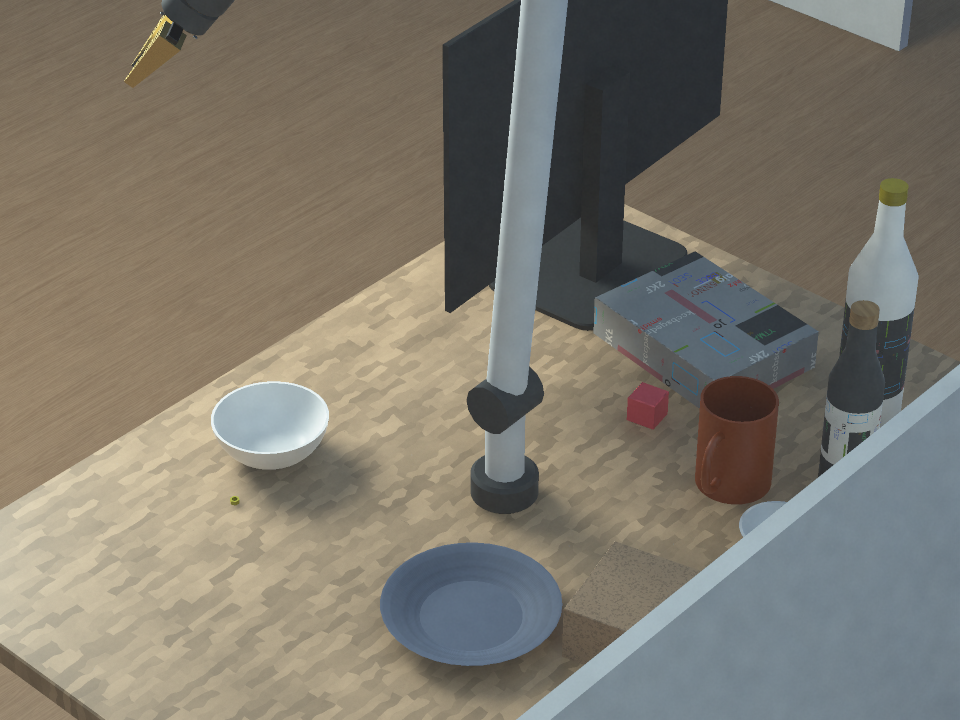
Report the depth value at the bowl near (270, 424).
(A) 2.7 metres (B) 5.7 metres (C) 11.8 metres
A
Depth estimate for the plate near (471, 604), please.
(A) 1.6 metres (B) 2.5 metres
B
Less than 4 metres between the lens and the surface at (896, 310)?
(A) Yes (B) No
A
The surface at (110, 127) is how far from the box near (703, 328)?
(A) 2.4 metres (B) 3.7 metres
A
